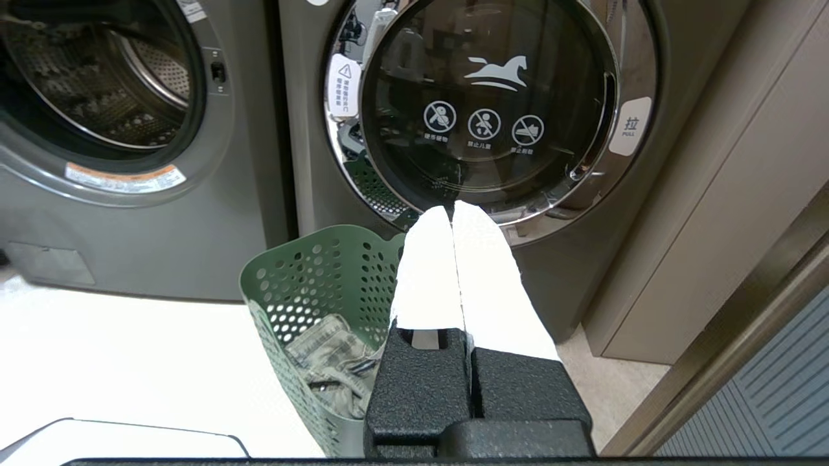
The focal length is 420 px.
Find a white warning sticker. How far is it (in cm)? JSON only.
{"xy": [344, 70], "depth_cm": 66.7}
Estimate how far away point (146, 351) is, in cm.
94.2
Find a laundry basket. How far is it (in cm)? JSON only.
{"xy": [324, 276], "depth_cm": 90.3}
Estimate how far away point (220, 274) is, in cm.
100.2
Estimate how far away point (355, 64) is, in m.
0.661
